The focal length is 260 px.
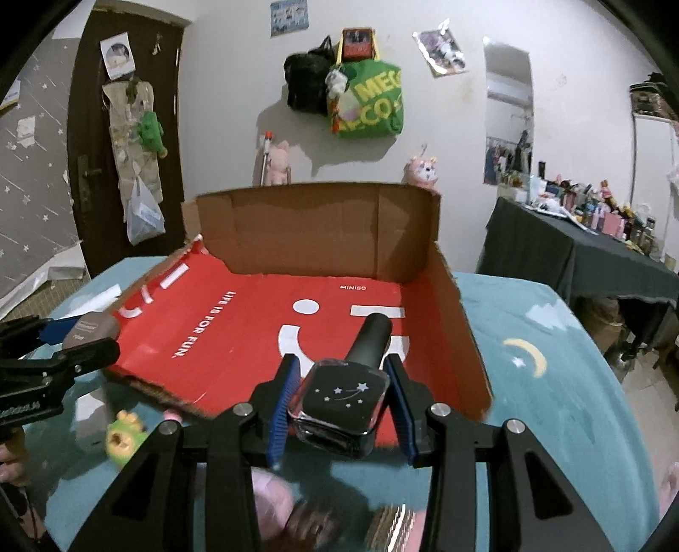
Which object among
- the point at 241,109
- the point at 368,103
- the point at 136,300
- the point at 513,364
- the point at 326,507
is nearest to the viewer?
the point at 326,507

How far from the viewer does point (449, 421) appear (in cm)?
6.8

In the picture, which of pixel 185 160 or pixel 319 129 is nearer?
pixel 319 129

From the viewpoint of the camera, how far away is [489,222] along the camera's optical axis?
1.20 m

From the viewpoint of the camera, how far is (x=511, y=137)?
109.79 inches

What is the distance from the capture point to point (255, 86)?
0.98 m

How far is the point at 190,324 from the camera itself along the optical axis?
285mm

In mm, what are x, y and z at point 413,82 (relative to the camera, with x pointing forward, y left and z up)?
(895, -350, 1008)

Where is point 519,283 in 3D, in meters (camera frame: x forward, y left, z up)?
(0.375, -0.313, 0.020)

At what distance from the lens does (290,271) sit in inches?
15.12

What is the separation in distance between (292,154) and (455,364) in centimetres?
129.8

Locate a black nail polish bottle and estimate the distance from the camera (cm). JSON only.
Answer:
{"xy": [344, 401], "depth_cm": 8.8}

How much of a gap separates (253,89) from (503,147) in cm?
359.5

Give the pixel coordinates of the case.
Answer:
[91, 329]

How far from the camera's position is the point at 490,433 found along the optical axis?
6.6 cm

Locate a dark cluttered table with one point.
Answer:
(594, 251)

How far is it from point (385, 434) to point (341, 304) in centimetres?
18.2

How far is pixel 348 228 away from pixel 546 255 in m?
0.82

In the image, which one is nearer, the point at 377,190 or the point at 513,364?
the point at 513,364

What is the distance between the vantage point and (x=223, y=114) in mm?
1078
